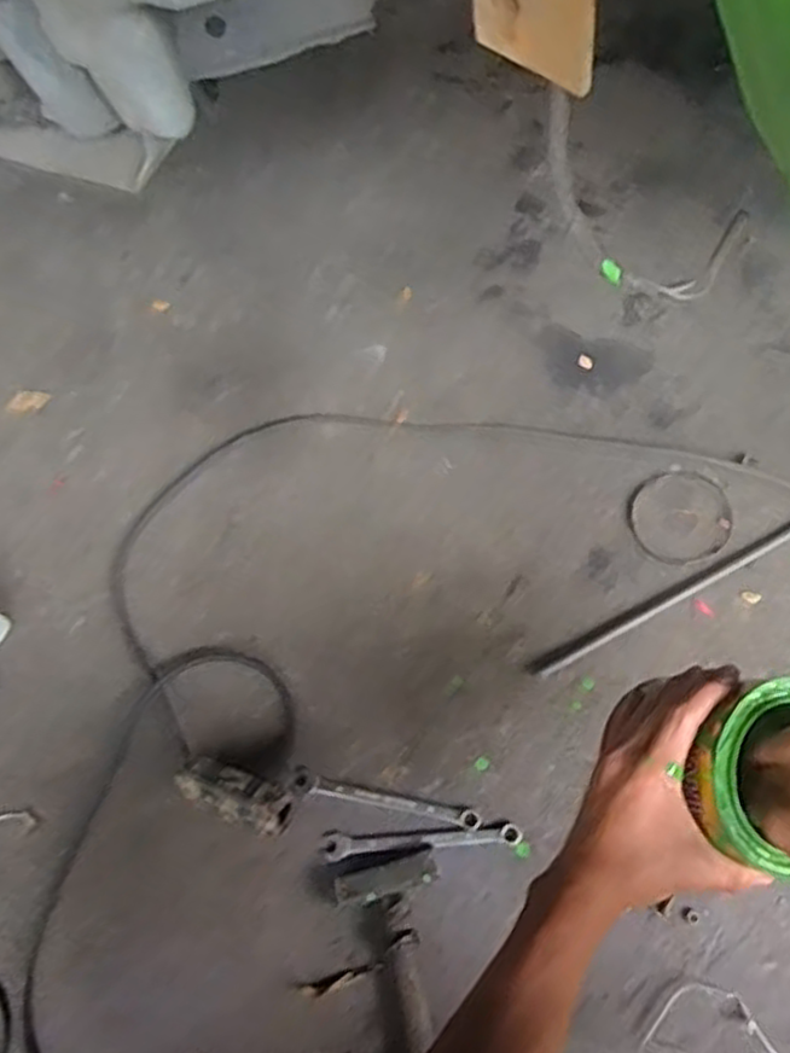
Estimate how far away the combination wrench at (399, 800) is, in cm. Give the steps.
Edges: (292, 779), (481, 822)
Physical size across the view ≈ 16.0 cm
Size in the image = sqrt((481 - 292)^2 + (822 - 779)^2) = 194 px
Focal length ≈ 860 px
Distance from the camera = focal length * physical size / size in the image = 860 * 16.0 / 194 = 70.9 cm
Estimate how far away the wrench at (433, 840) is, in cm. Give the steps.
Edges: (319, 848), (520, 830)
Physical size across the view ≈ 16.4 cm
Size in the image = sqrt((520 - 319)^2 + (848 - 830)^2) = 202 px
Distance from the camera = focal length * physical size / size in the image = 860 * 16.4 / 202 = 69.8 cm
